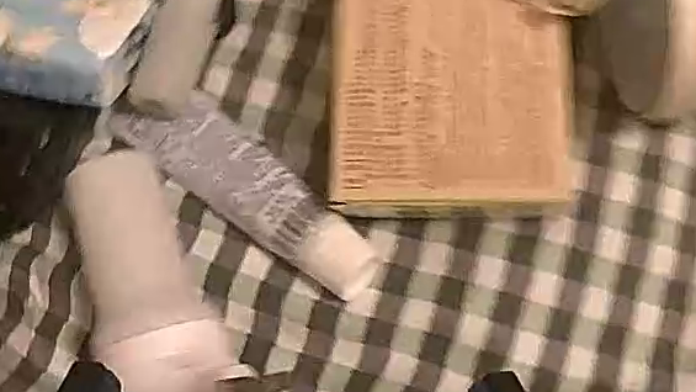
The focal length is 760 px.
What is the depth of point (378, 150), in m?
0.234
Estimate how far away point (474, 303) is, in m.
0.232
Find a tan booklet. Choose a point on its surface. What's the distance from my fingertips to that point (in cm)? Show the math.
Where the fingertips would meet: pixel (293, 383), depth ~ 12.9 cm
Tan booklet: pixel (449, 74), depth ~ 23.9 cm
Forward = object depth - fingertip depth = 23.9 - 12.9 = 11.0 cm
Right of the fingertips ~ 5.1 cm
Down from the fingertips ~ -6.9 cm
Total distance = sqrt(forward**2 + right**2 + down**2) = sqrt(11.0**2 + 5.1**2 + (-6.9)**2) = 14.0 cm
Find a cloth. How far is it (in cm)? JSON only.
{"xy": [664, 320], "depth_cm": 22.3}
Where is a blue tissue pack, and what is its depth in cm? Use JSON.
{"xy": [48, 37], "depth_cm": 26.1}
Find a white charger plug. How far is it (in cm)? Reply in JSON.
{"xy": [153, 320], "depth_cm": 23.4}
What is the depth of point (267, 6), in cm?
27.7
